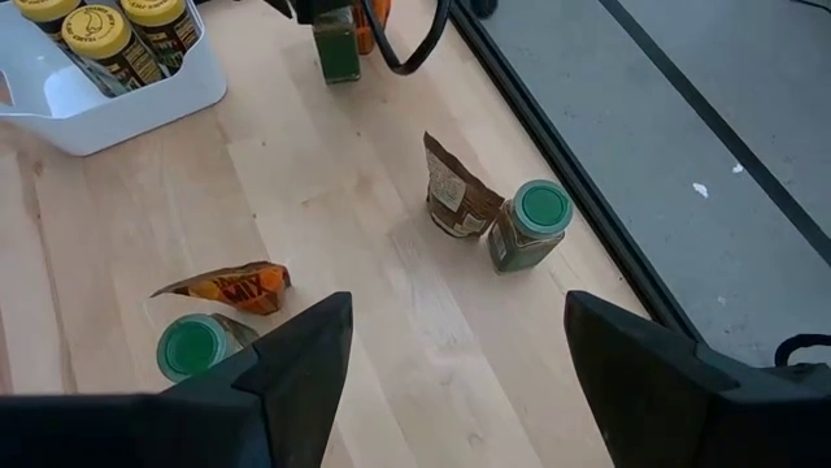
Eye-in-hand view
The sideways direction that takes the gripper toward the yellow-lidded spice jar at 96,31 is left.
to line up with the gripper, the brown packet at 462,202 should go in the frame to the left.
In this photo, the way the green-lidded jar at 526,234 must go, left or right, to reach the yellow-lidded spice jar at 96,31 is left.
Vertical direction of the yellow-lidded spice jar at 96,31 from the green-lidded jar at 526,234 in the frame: up
